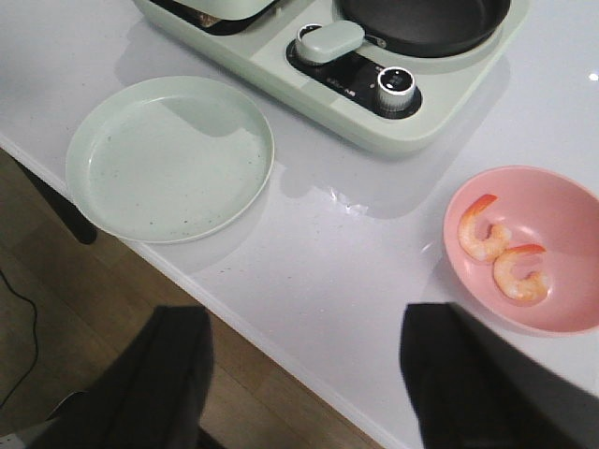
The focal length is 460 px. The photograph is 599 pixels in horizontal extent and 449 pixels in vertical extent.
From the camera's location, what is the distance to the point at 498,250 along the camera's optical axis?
380 mm

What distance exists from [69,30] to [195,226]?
12.03 inches

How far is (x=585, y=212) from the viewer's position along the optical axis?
14.23 inches

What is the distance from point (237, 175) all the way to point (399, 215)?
0.15 m

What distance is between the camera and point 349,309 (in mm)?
372

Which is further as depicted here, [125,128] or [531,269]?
[125,128]

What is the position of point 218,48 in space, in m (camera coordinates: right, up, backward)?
(-0.075, 0.158, -0.441)

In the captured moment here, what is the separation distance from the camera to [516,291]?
366 mm

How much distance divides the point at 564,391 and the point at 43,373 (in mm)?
1307

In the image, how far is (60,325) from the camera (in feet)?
3.93

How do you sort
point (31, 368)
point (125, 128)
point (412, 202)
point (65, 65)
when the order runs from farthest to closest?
point (31, 368)
point (65, 65)
point (125, 128)
point (412, 202)

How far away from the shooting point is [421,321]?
0.10 metres

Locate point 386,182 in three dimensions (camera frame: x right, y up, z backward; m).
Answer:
(0.083, 0.029, -0.430)

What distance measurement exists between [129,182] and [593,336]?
1.341ft

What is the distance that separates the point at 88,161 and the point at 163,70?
0.13m

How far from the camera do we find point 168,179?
425 millimetres

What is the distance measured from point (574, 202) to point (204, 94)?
346 millimetres

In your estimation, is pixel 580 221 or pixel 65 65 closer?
pixel 580 221

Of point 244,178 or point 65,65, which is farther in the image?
point 65,65

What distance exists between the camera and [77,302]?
122.5 cm

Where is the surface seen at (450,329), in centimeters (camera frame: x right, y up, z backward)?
(3.3, -2.5, -10.0)

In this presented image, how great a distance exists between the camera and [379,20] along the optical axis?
17.03 inches

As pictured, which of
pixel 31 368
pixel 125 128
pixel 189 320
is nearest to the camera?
pixel 189 320
